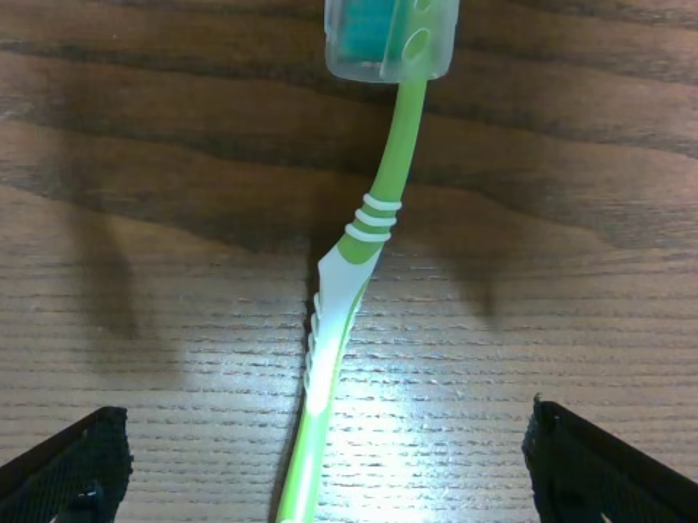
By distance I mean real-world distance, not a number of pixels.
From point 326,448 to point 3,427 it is 83 mm.
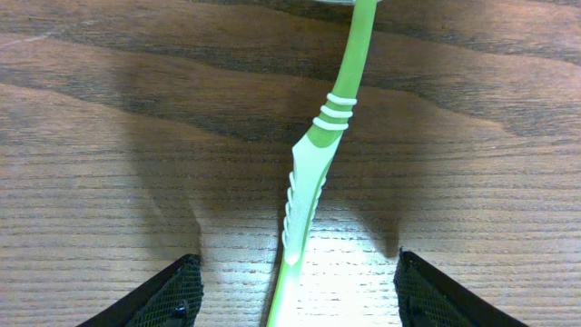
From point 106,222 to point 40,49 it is 53 mm.
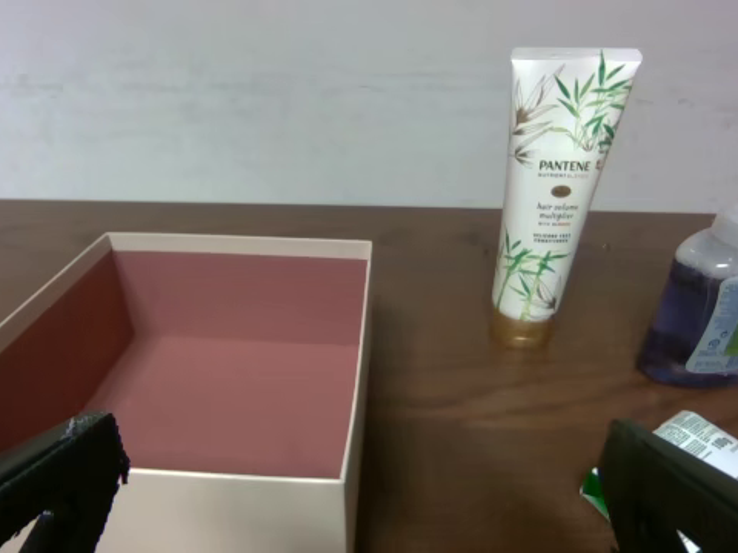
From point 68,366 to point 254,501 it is 188 mm.
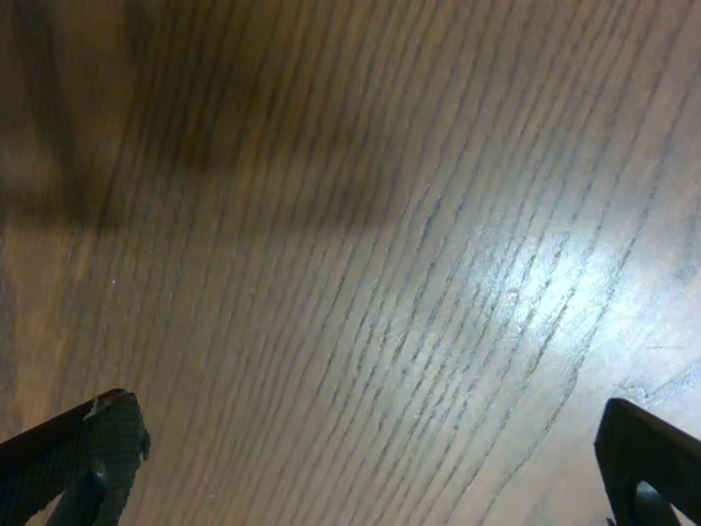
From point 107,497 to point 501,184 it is 121 mm.
